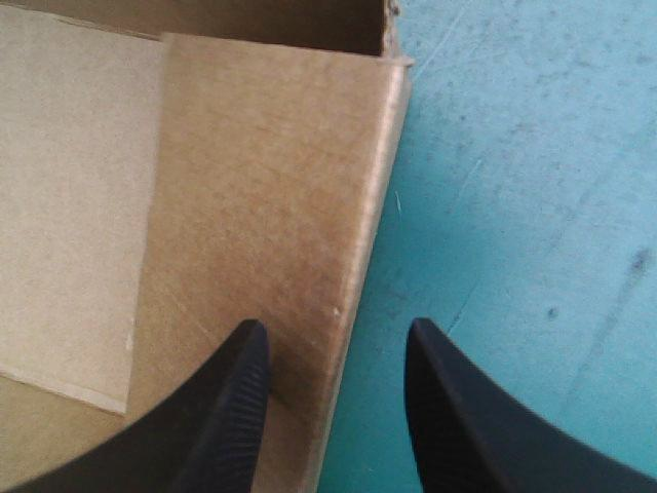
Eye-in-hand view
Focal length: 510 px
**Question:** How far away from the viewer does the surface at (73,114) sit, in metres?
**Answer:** 0.234

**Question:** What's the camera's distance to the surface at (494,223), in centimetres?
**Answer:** 20.7

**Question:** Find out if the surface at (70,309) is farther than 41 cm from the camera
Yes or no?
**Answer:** No.

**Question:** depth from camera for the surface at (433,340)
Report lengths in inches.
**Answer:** 4.2

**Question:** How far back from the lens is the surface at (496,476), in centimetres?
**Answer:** 6.3

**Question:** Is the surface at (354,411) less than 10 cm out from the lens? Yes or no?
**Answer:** No.

